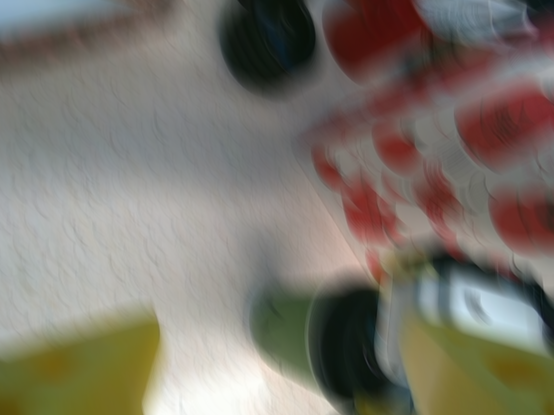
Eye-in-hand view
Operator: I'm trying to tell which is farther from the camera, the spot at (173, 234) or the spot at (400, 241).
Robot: spot at (400, 241)
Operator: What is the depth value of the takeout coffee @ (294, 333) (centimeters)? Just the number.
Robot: 24.1
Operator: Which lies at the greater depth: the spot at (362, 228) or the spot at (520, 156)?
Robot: spot at (362, 228)
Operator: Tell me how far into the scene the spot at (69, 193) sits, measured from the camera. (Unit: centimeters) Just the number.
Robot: 23.5
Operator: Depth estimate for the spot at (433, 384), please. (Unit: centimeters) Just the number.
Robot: 7.6
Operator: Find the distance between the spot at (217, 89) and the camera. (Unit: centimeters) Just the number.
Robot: 32.4
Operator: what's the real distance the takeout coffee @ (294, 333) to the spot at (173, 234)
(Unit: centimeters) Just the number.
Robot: 12.4
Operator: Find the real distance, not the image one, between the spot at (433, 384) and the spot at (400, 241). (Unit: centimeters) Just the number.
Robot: 29.8
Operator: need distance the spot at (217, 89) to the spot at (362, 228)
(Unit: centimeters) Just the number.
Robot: 21.5
